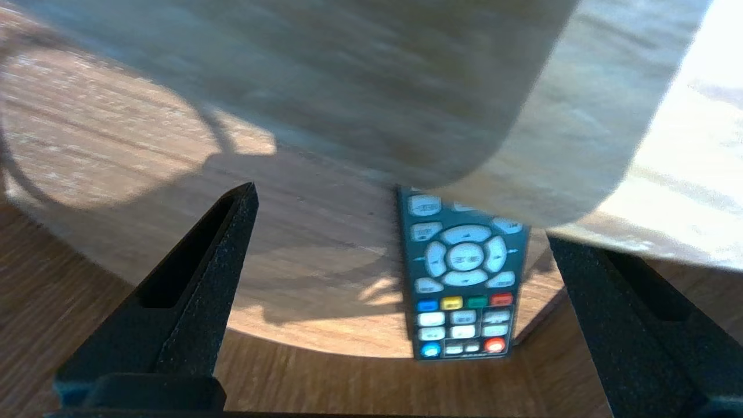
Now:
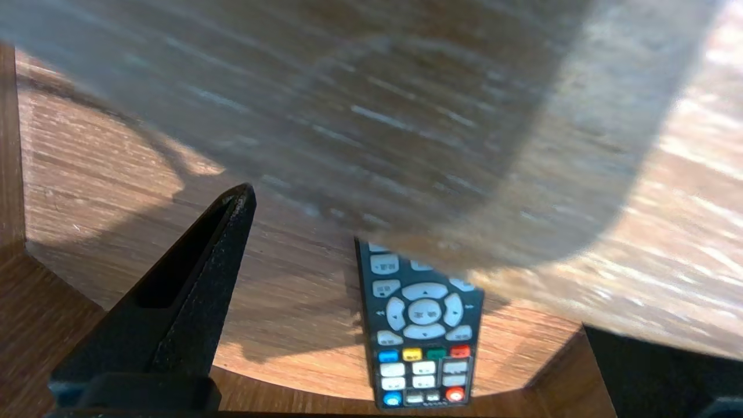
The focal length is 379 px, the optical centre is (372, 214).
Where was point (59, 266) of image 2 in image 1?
[42, 216]
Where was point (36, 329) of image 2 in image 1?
[19, 273]
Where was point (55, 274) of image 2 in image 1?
[39, 224]
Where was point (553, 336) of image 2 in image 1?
[538, 294]
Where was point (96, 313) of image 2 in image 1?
[82, 262]
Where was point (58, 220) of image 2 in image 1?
[35, 168]
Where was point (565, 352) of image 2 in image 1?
[548, 310]
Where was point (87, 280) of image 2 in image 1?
[70, 230]
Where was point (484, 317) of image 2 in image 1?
hidden
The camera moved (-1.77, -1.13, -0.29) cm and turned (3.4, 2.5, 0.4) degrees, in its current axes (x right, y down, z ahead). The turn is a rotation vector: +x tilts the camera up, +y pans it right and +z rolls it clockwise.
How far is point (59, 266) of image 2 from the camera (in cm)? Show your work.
Same point in image 1: (42, 216)
Lens distortion: small
With the camera's turn undone = (42, 216) rotated by (-3.4, -2.5, -0.4) degrees = (11, 242)
Shift in x = 11 - 59 = -48 px
Pixels from centre = 11 - 372 = -361 px
Depth = (focal length · move right - pixels from centre · move ahead) / shift = (379 · (-1.77) - (-361) · (-0.29)) / (-48) = (-670.83 - 104.69) / (-48) = -775.52 / (-48) = 16.2 cm
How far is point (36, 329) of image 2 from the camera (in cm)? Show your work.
Same point in image 1: (19, 273)
Lens distortion: small
With the camera's turn undone = (19, 273) rotated by (-3.4, -2.5, -0.4) degrees = (-17, 302)
Shift in x = -17 - 36 = -53 px
Pixels from centre = -17 - 372 = -389 px
Depth = (focal length · move right - pixels from centre · move ahead) / shift = (379 · (-1.77) - (-389) · (-0.29)) / (-53) = (-670.83 - 112.81) / (-53) = -783.64 / (-53) = 14.8 cm
